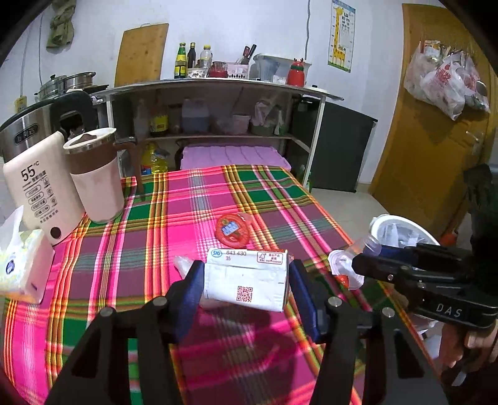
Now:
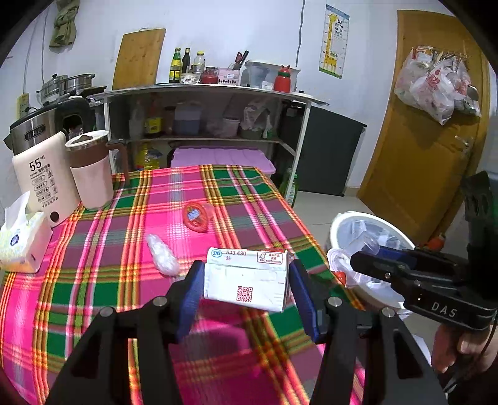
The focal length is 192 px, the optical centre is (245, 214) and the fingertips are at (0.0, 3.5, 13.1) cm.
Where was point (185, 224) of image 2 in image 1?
[219, 239]
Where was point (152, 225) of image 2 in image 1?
[177, 241]
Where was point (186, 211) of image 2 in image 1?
[220, 223]
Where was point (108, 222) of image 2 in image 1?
[121, 238]
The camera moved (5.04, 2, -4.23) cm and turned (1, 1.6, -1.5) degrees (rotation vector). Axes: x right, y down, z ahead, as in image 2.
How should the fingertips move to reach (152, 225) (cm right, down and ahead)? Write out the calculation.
Same point in image 1: (177, 241)
Lens distortion: too large to triangulate
Depth ~ 27.7 cm
Right of the camera ~ -14.7 cm
Down from the camera ~ 1.7 cm
From the fingertips = (right, down, depth) - fingertips = (-14.7, 1.7, 27.7) - (0.0, 3.5, 13.1) = (-14.7, -1.8, 14.6) cm
Between the fingers? no
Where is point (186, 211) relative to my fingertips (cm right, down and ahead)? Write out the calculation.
Same point in image 1: (220, 223)
Lens distortion: too large to triangulate
Depth ~ 27.5 cm
Right of the camera ~ -8.8 cm
Down from the camera ~ -0.5 cm
From the fingertips = (right, down, depth) - fingertips = (-8.8, -0.5, 27.5) - (0.0, 3.5, 13.1) = (-8.8, -4.0, 14.4) cm
Between the fingers? no
